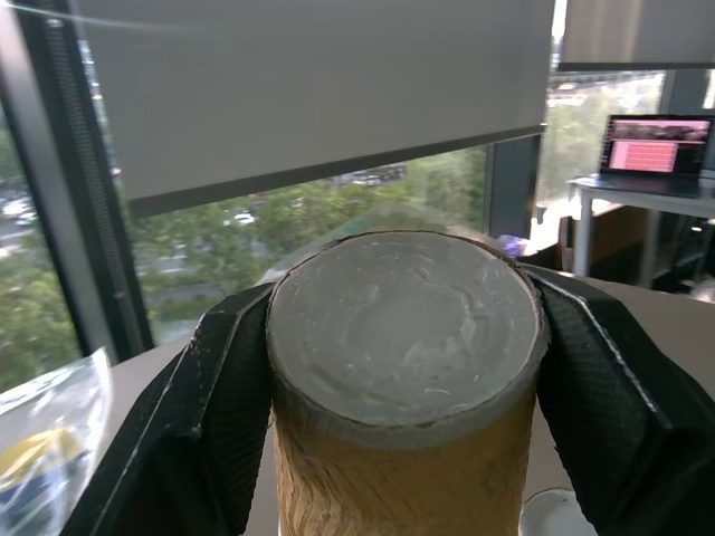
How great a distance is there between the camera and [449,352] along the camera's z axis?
0.077 metres

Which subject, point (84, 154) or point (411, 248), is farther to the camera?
point (84, 154)

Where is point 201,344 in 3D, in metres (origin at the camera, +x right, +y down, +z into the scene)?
(-0.025, 0.012, 0.072)

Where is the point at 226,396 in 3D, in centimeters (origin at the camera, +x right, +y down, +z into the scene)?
(-2.0, 2.0, 6.7)

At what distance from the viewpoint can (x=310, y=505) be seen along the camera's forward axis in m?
0.085

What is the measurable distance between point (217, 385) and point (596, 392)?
5.8 cm

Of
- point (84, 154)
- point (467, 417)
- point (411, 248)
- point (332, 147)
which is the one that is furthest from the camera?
point (332, 147)

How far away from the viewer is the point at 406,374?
0.075 metres

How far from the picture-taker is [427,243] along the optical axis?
10.0 centimetres

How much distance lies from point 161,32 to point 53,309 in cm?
53.0

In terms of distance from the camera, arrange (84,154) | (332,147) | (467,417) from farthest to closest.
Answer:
(332,147)
(84,154)
(467,417)

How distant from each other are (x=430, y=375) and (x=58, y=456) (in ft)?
1.130

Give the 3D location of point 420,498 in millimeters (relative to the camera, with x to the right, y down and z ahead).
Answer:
(11, 40, 76)

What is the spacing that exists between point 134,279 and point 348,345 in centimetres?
78.2

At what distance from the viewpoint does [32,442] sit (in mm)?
312

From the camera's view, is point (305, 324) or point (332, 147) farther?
point (332, 147)

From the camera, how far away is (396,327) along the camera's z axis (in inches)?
3.25

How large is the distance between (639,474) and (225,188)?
74.1 cm

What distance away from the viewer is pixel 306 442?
79 millimetres

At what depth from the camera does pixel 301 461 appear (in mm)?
83

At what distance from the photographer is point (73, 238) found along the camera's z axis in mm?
720

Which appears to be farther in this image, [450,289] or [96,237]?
[96,237]

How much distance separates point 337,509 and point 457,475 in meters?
0.024
